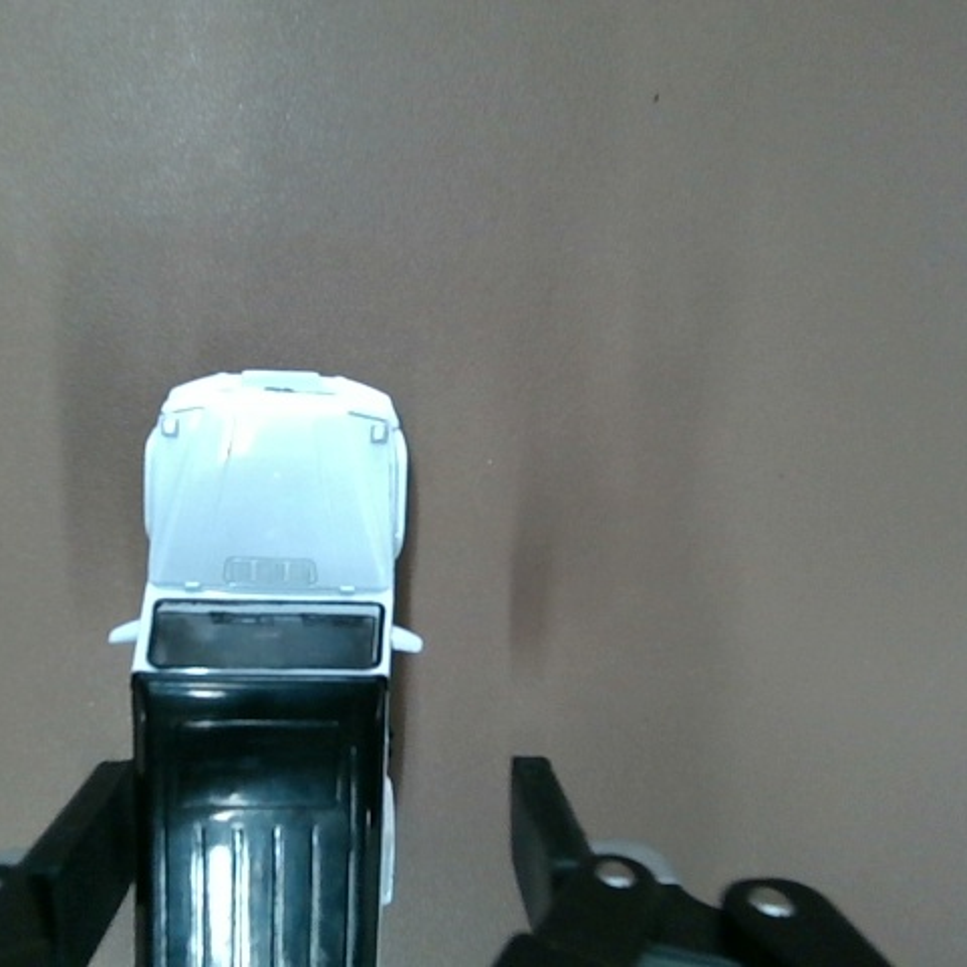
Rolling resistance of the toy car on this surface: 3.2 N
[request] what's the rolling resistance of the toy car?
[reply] 3.2 N
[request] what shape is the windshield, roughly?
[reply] rectangular
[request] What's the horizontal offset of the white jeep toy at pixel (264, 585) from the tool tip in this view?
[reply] Left 1.0 centimeters.
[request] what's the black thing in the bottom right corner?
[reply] a gripper finger
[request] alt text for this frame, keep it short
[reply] Toy vehicle between black gripper fingers
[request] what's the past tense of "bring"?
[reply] brought
